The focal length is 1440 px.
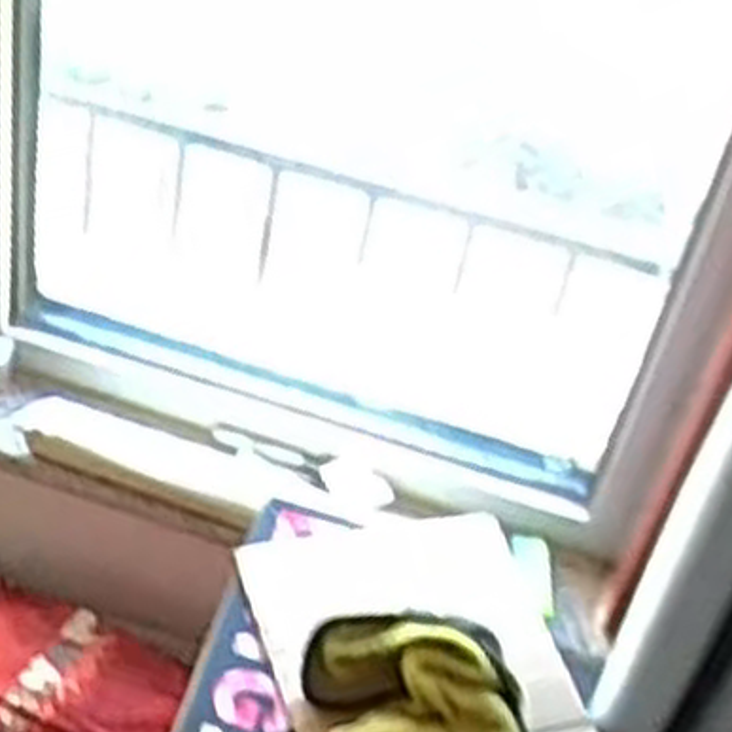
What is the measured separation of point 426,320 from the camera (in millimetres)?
2060

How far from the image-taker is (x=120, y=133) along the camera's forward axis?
212.2cm

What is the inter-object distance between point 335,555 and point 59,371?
350mm

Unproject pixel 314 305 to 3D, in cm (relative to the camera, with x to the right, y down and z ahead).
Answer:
(-7.5, -8.5, 206.8)

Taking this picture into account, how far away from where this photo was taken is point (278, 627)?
3.028 ft

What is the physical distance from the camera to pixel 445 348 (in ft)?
6.51

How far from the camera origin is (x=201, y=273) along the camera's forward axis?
2110mm

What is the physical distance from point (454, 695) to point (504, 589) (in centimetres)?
13.6

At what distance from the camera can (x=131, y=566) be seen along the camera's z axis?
3.737ft

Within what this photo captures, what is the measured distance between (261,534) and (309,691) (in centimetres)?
14.1

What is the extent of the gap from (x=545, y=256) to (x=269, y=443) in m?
1.03

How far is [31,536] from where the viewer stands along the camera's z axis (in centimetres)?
118.3

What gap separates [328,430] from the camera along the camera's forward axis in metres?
1.17

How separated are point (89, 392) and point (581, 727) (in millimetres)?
510

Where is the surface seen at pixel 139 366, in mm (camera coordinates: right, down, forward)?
(-191, 0, 1205)

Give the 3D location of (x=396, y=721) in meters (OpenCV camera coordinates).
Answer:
(0.018, 0.210, 0.845)

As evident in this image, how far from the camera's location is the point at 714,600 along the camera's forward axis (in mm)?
845
